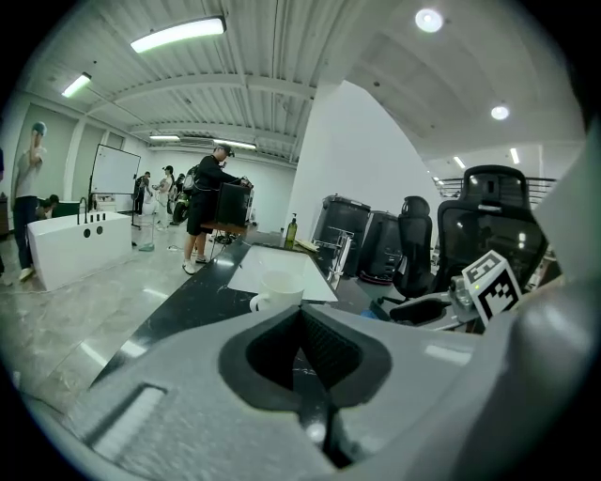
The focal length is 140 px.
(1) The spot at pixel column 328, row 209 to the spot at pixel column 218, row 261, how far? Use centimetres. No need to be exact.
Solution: 143
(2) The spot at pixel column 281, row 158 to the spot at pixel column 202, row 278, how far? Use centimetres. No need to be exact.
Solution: 461
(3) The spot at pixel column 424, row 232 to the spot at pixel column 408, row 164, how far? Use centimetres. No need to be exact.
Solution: 249
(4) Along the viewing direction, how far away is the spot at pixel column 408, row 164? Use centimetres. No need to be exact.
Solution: 234
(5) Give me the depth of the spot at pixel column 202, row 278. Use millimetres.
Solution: 299
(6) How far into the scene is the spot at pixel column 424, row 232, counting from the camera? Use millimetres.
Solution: 858
